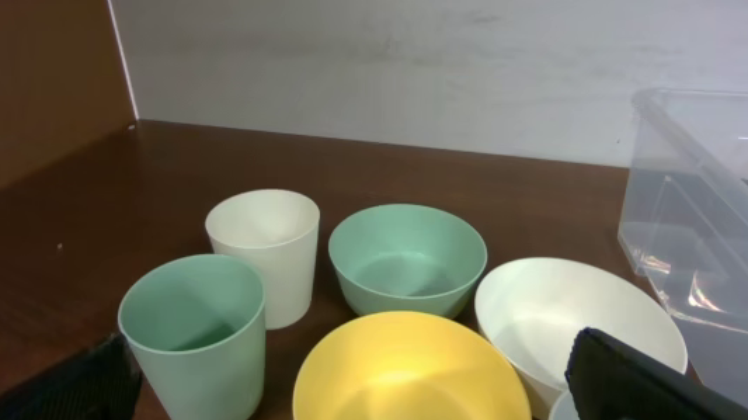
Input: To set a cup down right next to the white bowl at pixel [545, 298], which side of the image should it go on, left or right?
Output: right
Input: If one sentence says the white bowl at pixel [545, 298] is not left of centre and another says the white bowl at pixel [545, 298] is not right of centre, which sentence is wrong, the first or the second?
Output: the second
